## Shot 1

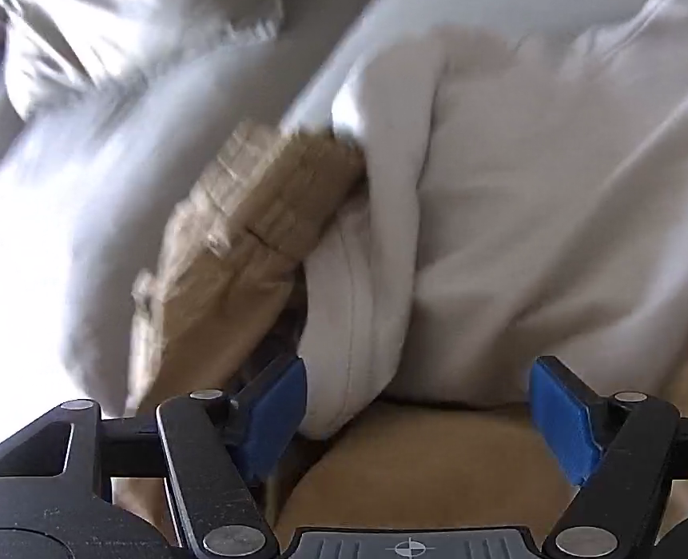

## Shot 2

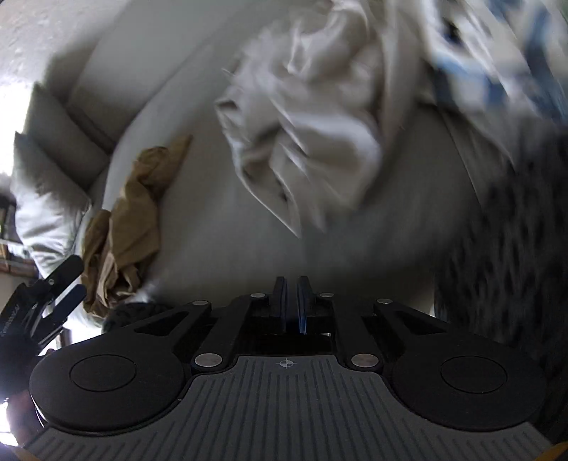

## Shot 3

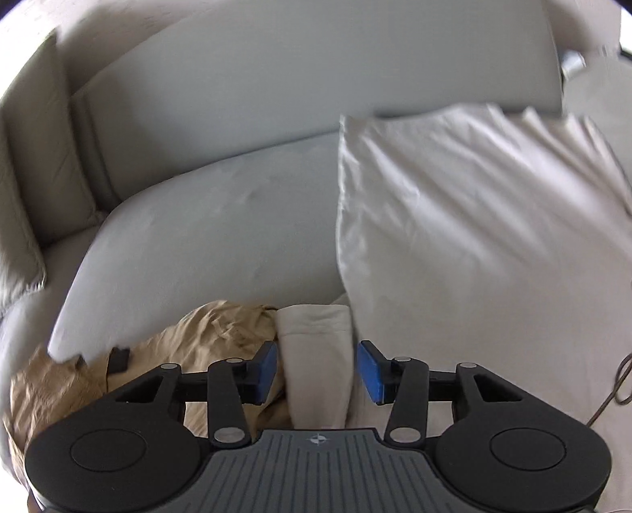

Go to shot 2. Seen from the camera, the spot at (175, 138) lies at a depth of 17.0 inches.
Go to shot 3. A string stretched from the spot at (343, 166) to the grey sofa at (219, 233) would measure 6.4 inches.
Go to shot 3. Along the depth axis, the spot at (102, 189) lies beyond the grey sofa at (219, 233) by 7.5 inches.
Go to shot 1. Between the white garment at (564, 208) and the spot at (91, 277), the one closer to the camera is the white garment at (564, 208).
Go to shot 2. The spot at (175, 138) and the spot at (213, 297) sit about 12.4 inches from each other.
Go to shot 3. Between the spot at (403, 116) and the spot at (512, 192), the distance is 8.4 inches.
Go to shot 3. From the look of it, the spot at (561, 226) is 8.7 inches from the camera.
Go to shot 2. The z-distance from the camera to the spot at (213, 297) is 10.7 inches.
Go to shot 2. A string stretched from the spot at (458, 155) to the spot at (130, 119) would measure 34.3 inches.
